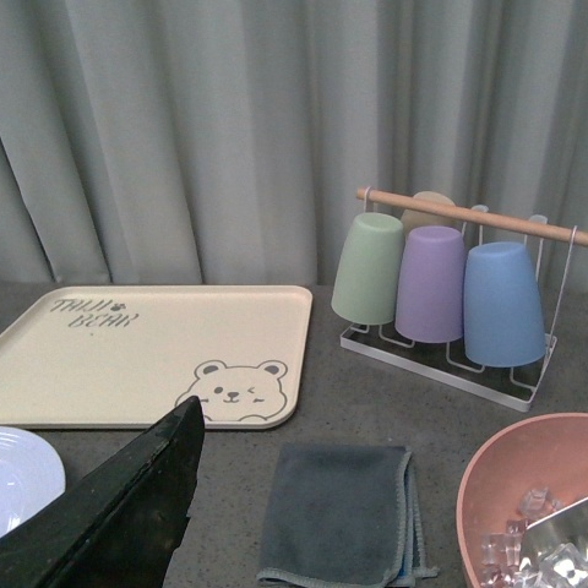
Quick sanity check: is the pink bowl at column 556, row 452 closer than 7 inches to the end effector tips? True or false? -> False
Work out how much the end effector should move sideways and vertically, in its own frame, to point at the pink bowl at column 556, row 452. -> Right by 5.5 inches, down by 8.1 inches
